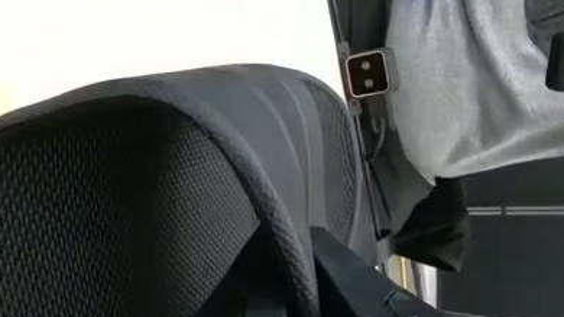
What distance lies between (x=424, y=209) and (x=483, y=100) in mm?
300

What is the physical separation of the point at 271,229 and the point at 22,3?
258mm

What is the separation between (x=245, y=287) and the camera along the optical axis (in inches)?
2.90

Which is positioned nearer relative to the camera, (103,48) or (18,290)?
(18,290)

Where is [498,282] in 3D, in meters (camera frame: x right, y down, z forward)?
(0.940, 0.544, 2.094)

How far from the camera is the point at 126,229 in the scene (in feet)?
0.434

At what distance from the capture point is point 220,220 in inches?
6.00

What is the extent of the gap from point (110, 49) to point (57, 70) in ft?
0.134

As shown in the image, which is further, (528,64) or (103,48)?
(528,64)

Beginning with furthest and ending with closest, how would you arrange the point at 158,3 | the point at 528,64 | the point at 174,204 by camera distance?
the point at 528,64 → the point at 158,3 → the point at 174,204

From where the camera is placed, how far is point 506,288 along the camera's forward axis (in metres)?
2.069

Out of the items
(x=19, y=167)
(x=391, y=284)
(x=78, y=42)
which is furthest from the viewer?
(x=78, y=42)

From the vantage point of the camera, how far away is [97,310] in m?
0.127

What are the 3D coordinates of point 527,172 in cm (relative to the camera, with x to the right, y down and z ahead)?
(109.0, 6.5, 215.1)

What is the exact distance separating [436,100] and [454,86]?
3.9 cm

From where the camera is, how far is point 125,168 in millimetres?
131

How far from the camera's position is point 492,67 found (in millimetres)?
785

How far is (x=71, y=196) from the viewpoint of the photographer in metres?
0.121

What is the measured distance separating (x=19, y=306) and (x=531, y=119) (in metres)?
0.858

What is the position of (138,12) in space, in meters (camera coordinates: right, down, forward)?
(-0.101, -0.102, 0.322)

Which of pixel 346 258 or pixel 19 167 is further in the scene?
pixel 19 167

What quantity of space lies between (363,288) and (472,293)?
2318mm

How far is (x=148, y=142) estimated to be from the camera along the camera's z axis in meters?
0.134
